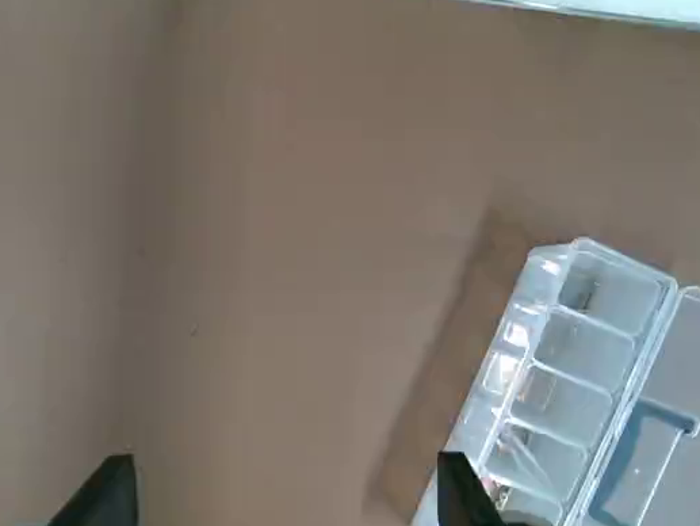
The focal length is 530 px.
the box at pixel 582,380 distance to camera ... 51.7 cm.
the spot at 344,434 z-depth ... 56.5 cm.
depth at the spot at 302,491 ... 56.2 cm.
